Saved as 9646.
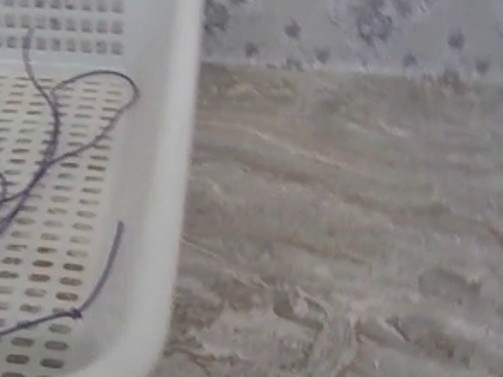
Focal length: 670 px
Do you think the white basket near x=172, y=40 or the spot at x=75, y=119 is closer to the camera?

The white basket near x=172, y=40

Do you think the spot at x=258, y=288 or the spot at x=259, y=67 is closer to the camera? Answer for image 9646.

The spot at x=258, y=288

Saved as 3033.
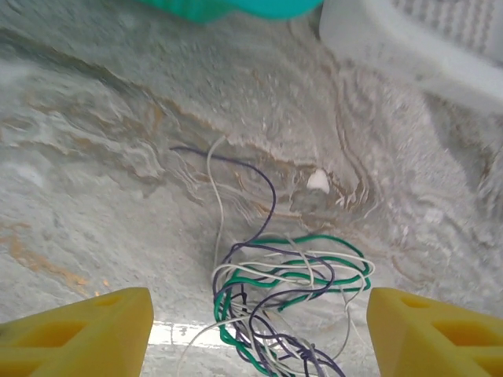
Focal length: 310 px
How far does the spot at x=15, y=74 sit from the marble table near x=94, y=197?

8.5 cm

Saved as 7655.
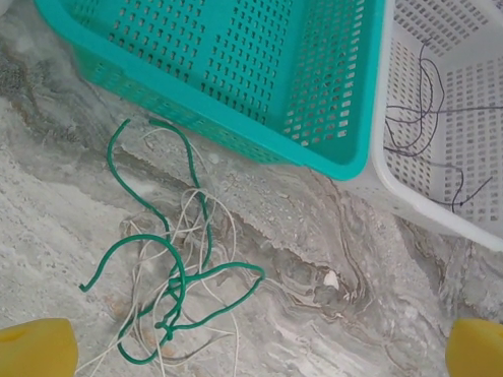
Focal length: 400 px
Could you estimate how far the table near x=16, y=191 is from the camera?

28.3 cm

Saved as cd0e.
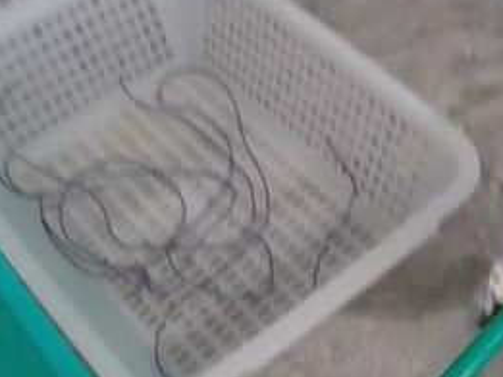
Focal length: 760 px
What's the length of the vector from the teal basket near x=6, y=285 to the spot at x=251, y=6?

28.2 cm

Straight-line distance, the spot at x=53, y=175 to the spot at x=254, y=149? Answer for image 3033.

13.4 cm

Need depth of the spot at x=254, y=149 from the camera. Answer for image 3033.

23.3 cm

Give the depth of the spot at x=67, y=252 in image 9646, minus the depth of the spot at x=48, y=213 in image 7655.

4.4 cm

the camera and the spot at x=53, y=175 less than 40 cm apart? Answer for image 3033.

Yes

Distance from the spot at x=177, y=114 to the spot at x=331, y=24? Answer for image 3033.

12.0 cm

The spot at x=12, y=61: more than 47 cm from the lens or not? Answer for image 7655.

No

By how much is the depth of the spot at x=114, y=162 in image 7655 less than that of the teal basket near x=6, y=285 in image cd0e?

11.7 cm

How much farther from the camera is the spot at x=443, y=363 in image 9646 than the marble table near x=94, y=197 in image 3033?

12.5 cm

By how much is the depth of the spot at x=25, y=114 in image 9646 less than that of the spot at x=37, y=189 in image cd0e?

20.3 cm

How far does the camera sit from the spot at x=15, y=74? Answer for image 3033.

18.1 cm

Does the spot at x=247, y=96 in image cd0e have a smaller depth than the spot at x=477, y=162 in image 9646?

No

